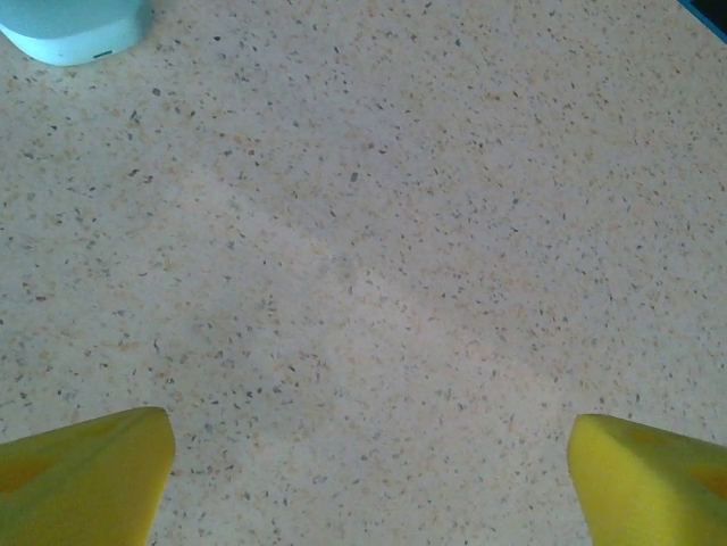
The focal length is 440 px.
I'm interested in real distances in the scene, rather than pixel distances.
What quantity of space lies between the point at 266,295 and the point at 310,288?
0.069ft

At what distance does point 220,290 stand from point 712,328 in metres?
0.306

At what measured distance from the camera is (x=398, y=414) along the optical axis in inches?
8.59

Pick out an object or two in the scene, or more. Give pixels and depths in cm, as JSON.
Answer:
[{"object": "light blue case", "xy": [74, 27], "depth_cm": 17.5}]

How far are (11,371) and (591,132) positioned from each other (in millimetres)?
325

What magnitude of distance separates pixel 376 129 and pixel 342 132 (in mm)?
19

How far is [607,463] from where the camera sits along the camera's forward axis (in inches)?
3.18

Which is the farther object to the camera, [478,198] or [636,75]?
[636,75]

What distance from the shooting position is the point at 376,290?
222 mm

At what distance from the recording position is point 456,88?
0.249m

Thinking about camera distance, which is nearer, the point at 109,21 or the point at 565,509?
the point at 109,21

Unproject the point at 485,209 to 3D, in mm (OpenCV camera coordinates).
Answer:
(68, -35, 245)

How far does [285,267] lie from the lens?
21.0cm

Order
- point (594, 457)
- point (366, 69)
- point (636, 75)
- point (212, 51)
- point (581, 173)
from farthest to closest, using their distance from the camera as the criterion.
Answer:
point (636, 75)
point (581, 173)
point (366, 69)
point (212, 51)
point (594, 457)

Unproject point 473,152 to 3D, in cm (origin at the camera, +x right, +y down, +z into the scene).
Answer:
(6.1, -6.7, 24.7)

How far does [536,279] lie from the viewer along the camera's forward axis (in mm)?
250

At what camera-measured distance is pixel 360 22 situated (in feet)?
0.774

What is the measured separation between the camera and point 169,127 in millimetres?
202
